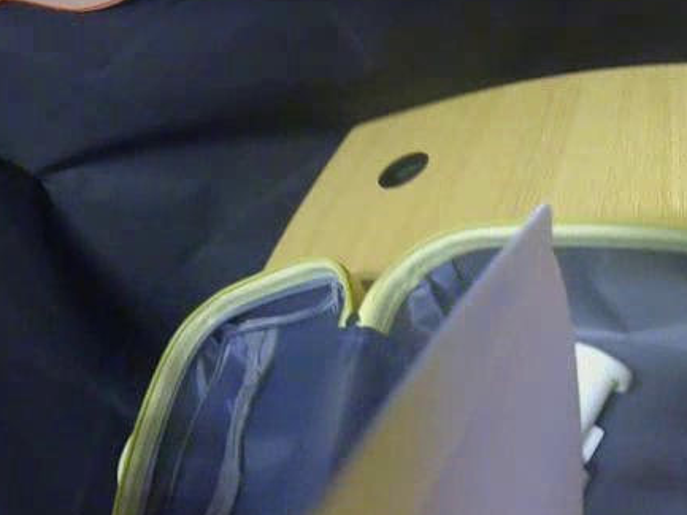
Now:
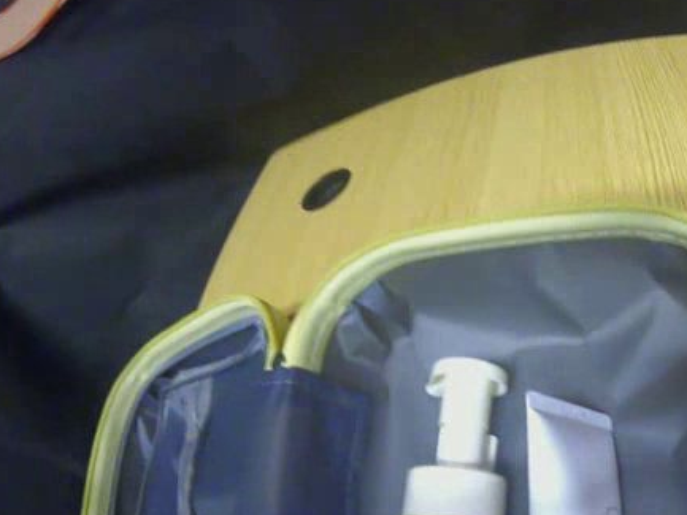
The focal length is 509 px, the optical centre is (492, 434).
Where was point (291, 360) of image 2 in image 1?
[364, 321]
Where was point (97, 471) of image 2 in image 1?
[151, 404]
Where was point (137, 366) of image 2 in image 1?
[205, 311]
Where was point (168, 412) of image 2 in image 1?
[229, 356]
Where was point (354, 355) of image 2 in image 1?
[420, 324]
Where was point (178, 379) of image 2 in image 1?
[244, 327]
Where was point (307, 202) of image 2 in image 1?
[383, 179]
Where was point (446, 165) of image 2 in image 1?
[521, 162]
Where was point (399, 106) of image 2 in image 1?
[481, 100]
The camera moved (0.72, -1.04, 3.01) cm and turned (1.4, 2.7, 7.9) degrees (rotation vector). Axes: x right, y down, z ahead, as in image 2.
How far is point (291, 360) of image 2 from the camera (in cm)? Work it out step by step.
Match in image 1: (364, 321)
Lens distortion: too large to triangulate
Depth ~ 22.9 cm
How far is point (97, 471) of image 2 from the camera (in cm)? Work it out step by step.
Match in image 1: (151, 404)
Lens distortion: too large to triangulate
Depth ~ 29.4 cm
